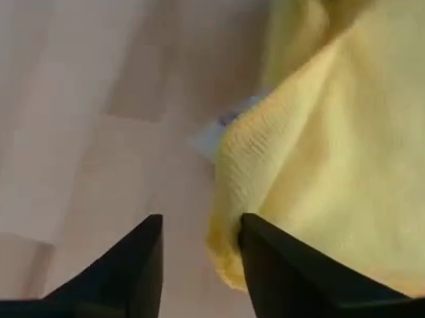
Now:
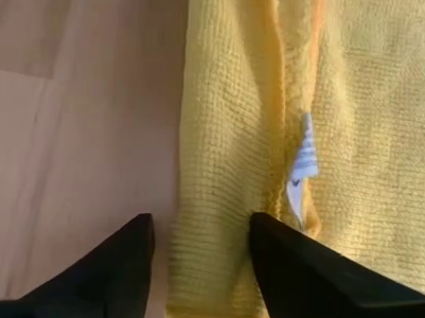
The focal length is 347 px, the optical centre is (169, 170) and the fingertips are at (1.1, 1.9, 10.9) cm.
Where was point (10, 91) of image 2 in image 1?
[133, 131]
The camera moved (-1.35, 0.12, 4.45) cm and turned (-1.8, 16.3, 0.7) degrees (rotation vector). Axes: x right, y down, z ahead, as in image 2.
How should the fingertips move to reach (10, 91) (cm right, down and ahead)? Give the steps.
In image 1: (133, 131)
Lens distortion: small
Without the rotation = (133, 131) rotated by (1.8, -16.3, -0.7) degrees = (26, 118)
Parallax in y = 118 - 91 = 27 px
Pixels from centre = 118 - 170 = -52 px
Depth = (focal length × move down - pixels from centre × move ahead) / parallax = (347 × 0.12 - (-52) × 4.45) / 27 = (41.64 - (-231.4)) / 27 = 273.04 / 27 = 10.1 cm
Right of the camera = (x - centre x) × depth / focal length = (10 - 169) × 10.1 / 347 = -4.6 cm
Down from the camera = (y - centre y) × depth / focal length = (91 - 170) × 10.1 / 347 = -2.3 cm
Offset = (right, down, depth) - fingertips = (-4.6, -2.3, 10.1) - (1.1, 1.9, 10.9) = (-5.7, -4.2, -0.8) cm
Between the fingers? no
